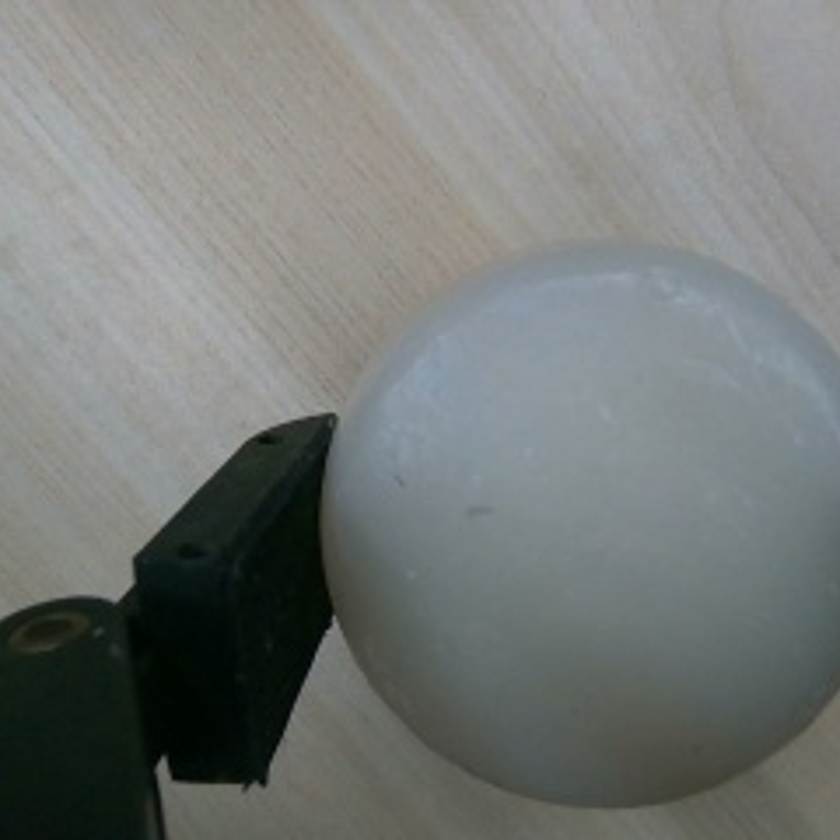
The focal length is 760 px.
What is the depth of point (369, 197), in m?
0.14
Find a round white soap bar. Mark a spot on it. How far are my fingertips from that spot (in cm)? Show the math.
Where the fingertips would meet: at (586, 478), depth: about 11.2 cm
Round white soap bar: at (607, 498), depth: about 7.6 cm
Ahead = object depth - fingertip depth = 7.6 - 11.2 = -3.6 cm
Right of the fingertips: about -0.1 cm
Down from the fingertips: about -0.1 cm
Total distance = sqrt(ahead^2 + right^2 + down^2) = sqrt((-3.6)^2 + (-0.1)^2 + (-0.1)^2) = 3.6 cm
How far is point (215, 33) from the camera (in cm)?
13.3
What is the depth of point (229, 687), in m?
0.07
